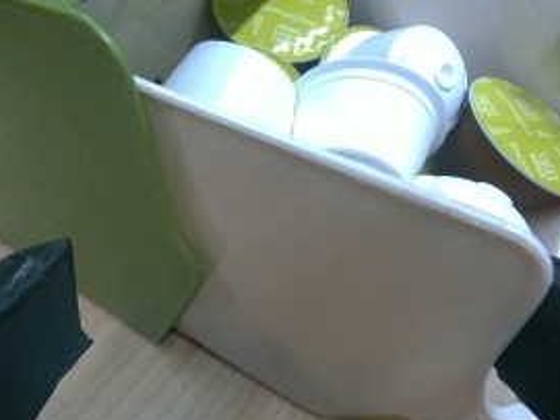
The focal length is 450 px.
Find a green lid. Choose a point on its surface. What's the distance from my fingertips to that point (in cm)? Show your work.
Where the fingertips would meet: pixel (273, 278), depth ≈ 11.4 cm
Green lid: pixel (288, 27), depth ≈ 17.4 cm
Forward = object depth - fingertip depth = 17.4 - 11.4 = 6.0 cm
Right of the fingertips ≈ 1.1 cm
Down from the fingertips ≈ -9.3 cm
Total distance = √(forward² + right² + down²) = √(6.0² + 1.1² + (-9.3)²) = 11.1 cm
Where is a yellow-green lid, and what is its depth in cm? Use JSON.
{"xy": [536, 139], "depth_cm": 15.1}
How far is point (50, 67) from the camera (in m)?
0.100
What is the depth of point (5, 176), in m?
0.163
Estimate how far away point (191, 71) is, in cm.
13.5
